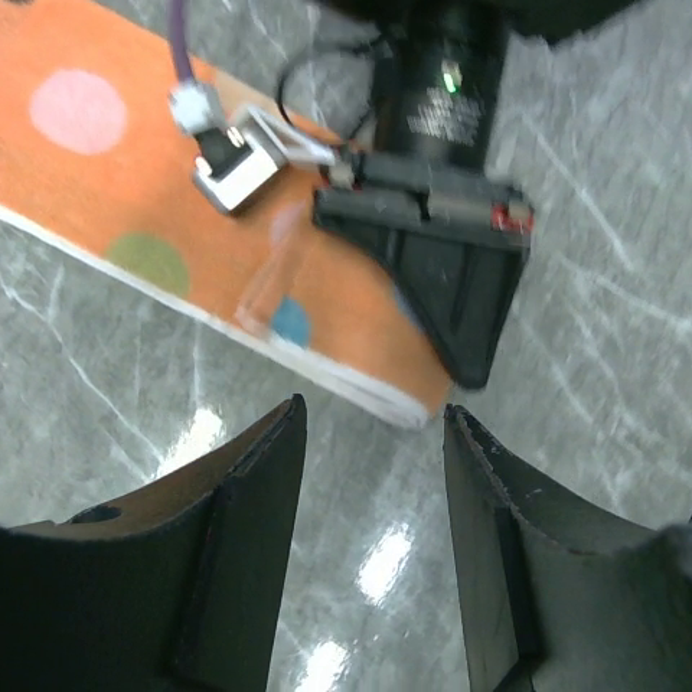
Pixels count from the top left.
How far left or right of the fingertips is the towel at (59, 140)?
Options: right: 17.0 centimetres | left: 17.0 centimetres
left: 17.0 centimetres

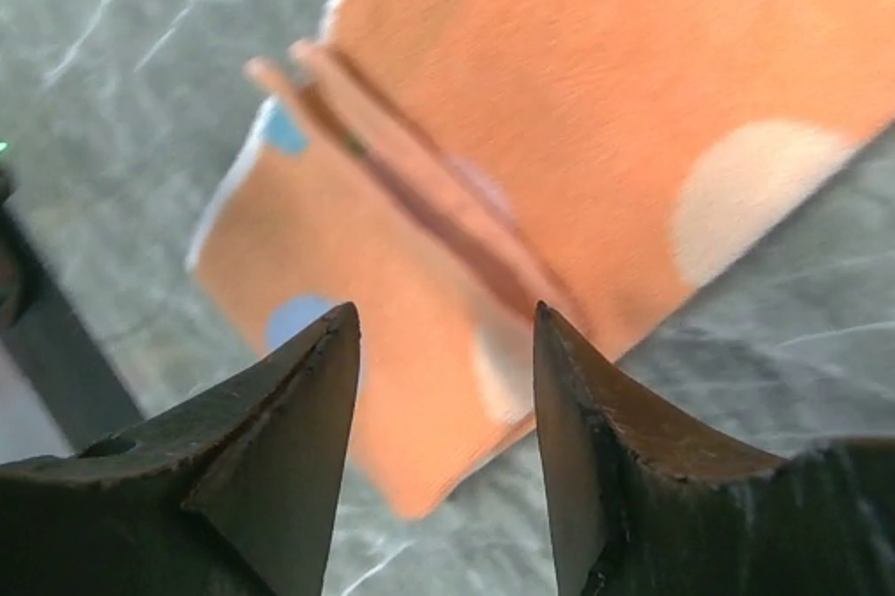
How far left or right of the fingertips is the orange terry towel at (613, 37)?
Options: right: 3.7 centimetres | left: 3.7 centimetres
right: 3.7 centimetres

